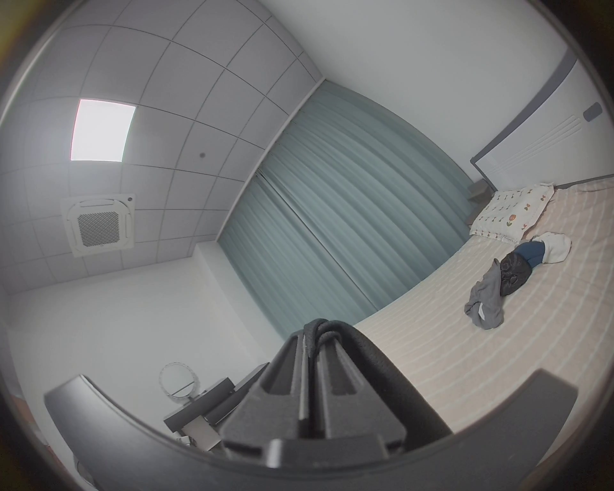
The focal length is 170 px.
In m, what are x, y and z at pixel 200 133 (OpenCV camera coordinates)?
(-1.140, -1.214, 1.391)

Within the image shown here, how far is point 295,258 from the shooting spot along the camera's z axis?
7.351ft

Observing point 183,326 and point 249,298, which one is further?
point 249,298

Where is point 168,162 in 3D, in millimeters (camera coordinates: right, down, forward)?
(-1518, -911, 1373)

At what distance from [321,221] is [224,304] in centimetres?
203.8

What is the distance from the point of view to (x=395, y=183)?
1536 millimetres

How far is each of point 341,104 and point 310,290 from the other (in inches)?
96.82

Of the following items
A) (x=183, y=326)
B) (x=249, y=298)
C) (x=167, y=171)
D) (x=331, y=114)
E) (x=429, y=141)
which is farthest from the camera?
(x=249, y=298)

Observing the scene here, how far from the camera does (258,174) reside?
7.845 feet

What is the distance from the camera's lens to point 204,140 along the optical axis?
4.884 feet

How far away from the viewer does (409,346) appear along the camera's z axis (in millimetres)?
699

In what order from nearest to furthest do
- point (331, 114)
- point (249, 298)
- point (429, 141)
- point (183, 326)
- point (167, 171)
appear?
point (429, 141), point (167, 171), point (331, 114), point (183, 326), point (249, 298)

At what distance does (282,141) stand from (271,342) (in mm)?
3054

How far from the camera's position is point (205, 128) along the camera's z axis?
138.9 centimetres

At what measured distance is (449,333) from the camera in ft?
1.769

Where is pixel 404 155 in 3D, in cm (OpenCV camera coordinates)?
(103.0, -94.0, 144.9)

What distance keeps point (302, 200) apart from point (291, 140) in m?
0.880

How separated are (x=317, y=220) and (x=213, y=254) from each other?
2.082m

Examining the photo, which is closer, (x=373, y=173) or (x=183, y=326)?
(x=373, y=173)

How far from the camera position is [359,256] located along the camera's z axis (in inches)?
71.63

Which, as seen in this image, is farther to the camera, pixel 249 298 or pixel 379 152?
pixel 249 298

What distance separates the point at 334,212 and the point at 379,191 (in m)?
0.556

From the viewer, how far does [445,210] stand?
52.23 inches
